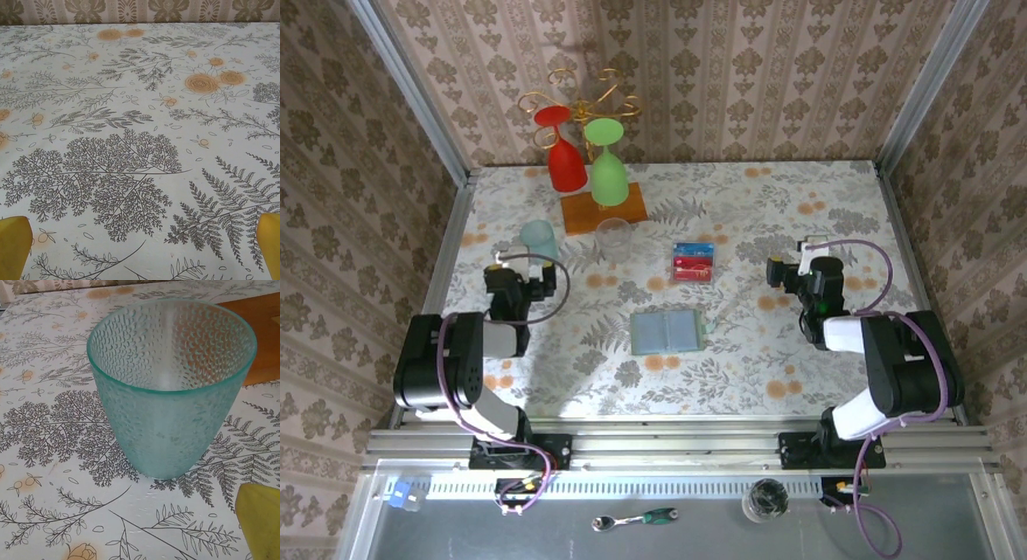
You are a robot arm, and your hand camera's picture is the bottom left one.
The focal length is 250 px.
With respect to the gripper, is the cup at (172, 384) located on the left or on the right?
right

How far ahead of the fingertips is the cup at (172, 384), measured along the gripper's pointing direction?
approx. 0.095 m

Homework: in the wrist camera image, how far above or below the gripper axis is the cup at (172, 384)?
up: 0.012 m

